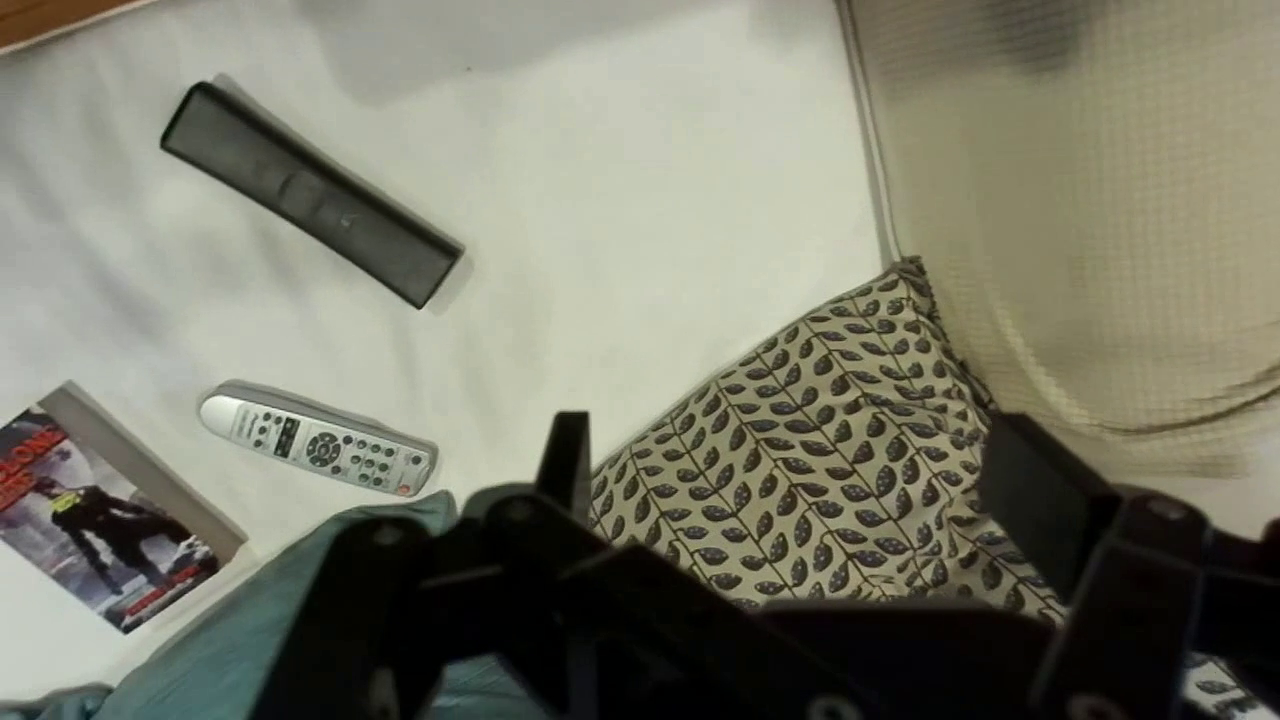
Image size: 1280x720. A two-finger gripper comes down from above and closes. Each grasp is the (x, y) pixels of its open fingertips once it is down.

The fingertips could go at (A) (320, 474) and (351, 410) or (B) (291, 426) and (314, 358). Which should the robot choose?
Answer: A

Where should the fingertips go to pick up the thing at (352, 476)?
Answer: [[303, 477], [345, 398]]

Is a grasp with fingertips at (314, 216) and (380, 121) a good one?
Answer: No

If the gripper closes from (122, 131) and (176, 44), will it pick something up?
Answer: No

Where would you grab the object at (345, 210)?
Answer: [[298, 240], [348, 160]]

